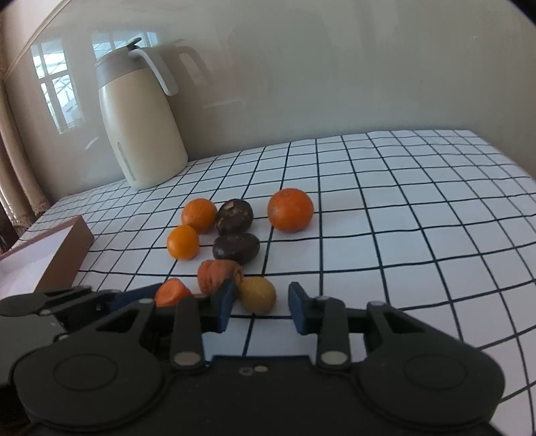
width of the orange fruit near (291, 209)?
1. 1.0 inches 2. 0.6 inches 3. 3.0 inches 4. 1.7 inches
4. 1.7 inches
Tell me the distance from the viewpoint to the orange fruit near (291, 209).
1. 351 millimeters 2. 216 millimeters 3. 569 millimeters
2. 216 millimeters
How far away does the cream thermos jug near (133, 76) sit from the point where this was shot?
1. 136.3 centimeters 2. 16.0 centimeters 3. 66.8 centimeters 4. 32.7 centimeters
4. 32.7 centimeters
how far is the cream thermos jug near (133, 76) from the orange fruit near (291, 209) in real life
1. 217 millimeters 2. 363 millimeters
2. 363 millimeters
